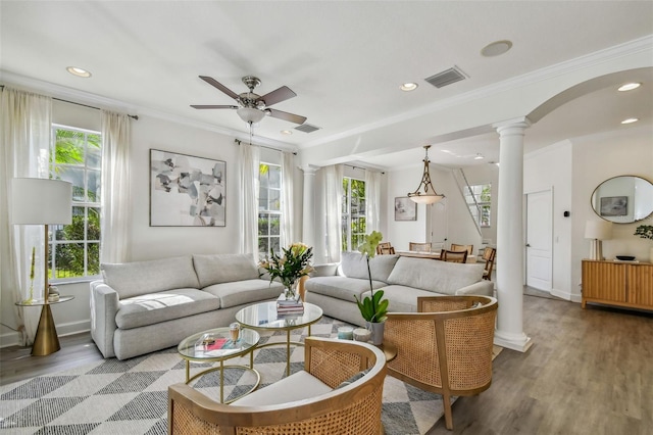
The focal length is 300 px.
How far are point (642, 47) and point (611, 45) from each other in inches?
7.8

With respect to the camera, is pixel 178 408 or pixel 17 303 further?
pixel 17 303

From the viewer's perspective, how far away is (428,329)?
1.98m

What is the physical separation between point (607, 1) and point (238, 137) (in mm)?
4462

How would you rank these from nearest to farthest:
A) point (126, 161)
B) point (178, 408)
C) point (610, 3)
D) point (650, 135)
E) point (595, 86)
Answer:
point (178, 408)
point (610, 3)
point (595, 86)
point (126, 161)
point (650, 135)

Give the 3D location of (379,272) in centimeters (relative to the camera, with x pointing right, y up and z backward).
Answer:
(75, -78, -429)

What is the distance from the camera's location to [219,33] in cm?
233

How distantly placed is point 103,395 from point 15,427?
18.4 inches

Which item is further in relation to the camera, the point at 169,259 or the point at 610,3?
the point at 169,259

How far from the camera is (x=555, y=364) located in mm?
2859

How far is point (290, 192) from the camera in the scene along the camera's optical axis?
5535mm

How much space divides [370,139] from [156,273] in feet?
11.1

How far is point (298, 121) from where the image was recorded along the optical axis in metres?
3.04

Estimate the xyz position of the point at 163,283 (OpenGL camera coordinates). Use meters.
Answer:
(-1.98, -0.80, -3.63)

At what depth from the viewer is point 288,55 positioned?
104 inches

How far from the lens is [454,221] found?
8164 mm

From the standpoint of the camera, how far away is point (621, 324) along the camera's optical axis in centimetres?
407

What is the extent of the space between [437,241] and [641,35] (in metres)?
5.72

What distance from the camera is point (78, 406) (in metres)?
2.15

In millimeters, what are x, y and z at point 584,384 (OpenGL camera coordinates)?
(2154, -1395, -2494)

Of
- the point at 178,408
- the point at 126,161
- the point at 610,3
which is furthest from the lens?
the point at 126,161

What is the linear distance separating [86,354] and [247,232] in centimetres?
248

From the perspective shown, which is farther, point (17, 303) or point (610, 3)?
point (17, 303)
